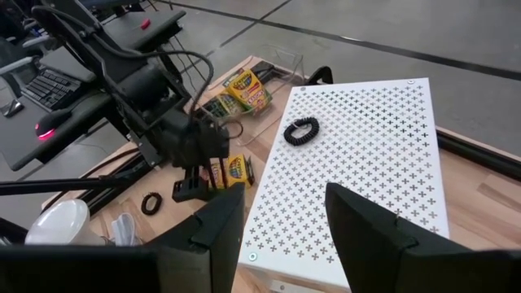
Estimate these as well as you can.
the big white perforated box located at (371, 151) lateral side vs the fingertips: Right.
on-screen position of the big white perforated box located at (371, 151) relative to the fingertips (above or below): Above.
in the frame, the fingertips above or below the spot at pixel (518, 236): Above.
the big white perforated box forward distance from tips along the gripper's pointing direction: 0.23 meters.
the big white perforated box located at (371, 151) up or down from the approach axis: Down.
